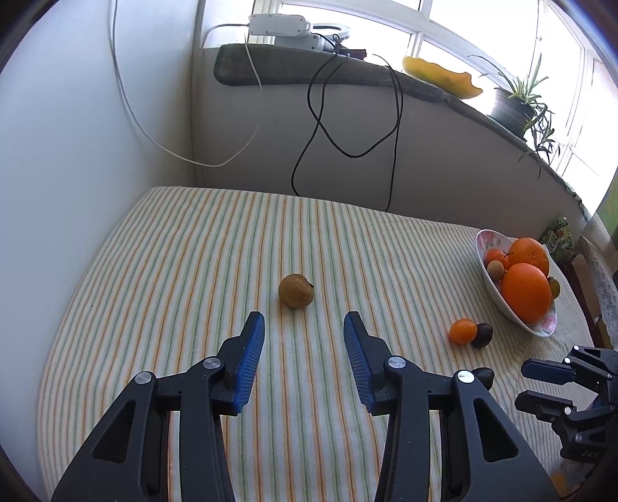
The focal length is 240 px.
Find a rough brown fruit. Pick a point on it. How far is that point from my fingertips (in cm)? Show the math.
Where the fingertips would meet: at (304, 318), depth ≈ 13.1 cm
Rough brown fruit: at (294, 288), depth ≈ 17.1 cm
Forward = object depth - fingertip depth = 17.1 - 13.1 = 4.0 cm
Right of the fingertips ≈ -0.7 cm
Down from the fingertips ≈ -1.2 cm
Straight-line distance = sqrt(forward^2 + right^2 + down^2) = sqrt(4.0^2 + (-0.7)^2 + (-1.2)^2) = 4.2 cm
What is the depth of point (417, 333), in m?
0.18
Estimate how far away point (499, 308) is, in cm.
20.1
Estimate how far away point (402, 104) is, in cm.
33.4
